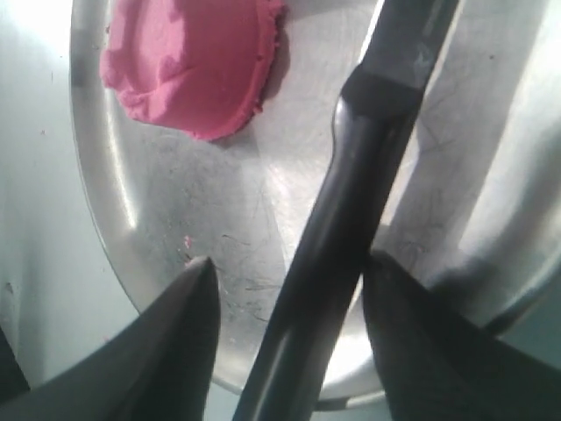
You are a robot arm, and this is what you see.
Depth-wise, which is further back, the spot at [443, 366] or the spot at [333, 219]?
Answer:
spot at [333, 219]
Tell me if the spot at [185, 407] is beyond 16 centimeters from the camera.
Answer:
No.
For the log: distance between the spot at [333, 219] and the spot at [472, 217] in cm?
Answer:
3.3
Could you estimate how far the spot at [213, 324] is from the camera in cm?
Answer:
11.6
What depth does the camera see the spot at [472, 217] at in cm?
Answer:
10.3
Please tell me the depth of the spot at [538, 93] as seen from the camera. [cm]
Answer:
9.3
